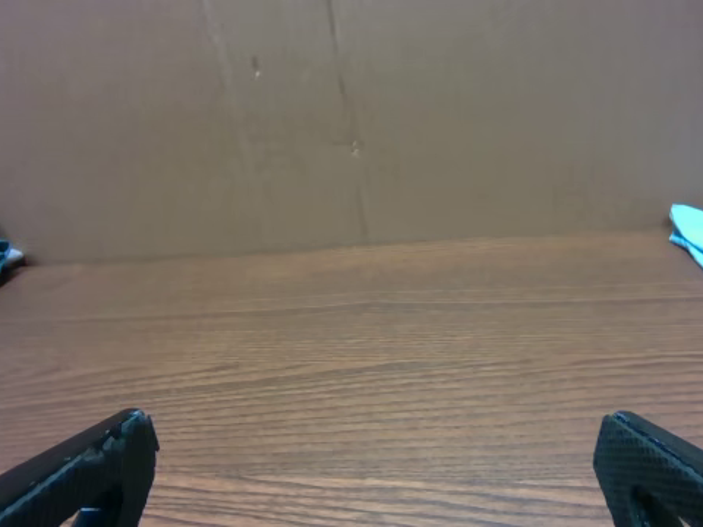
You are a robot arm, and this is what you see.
Do you see a brown cardboard wall anywhere? Return a boolean. true
Estimate the distance from the camera to the surface at 221,167. Depth: 0.631 m.
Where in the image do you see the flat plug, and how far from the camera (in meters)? I can't find the flat plug in this picture.
